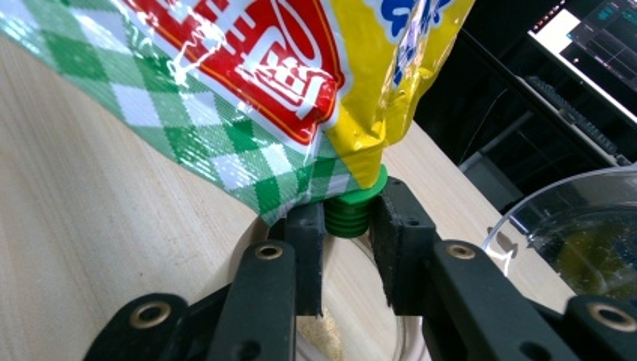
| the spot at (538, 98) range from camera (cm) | 114 |
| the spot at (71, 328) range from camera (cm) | 14 |
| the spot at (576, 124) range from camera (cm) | 120 |
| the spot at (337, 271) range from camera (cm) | 24 |
